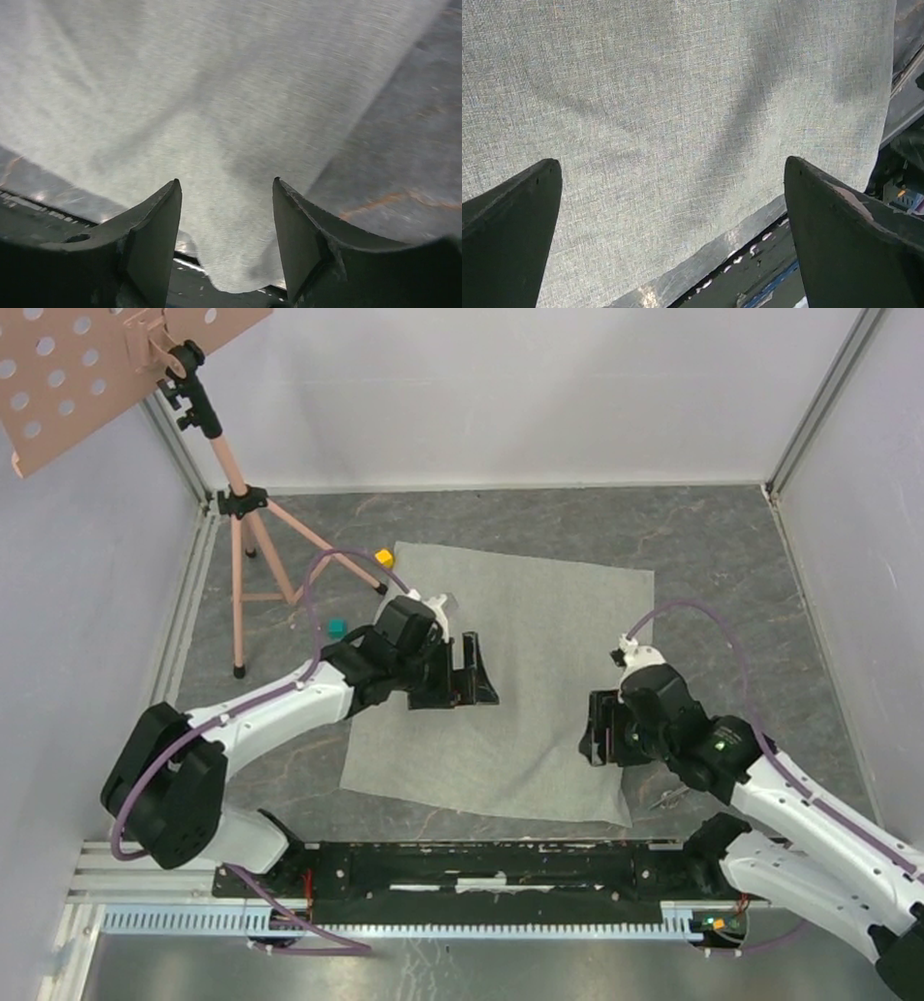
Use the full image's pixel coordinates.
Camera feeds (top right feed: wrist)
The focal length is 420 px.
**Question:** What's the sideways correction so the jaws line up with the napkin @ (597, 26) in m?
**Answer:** left by 0.037

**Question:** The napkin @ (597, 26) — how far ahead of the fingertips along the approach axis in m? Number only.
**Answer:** 0.089

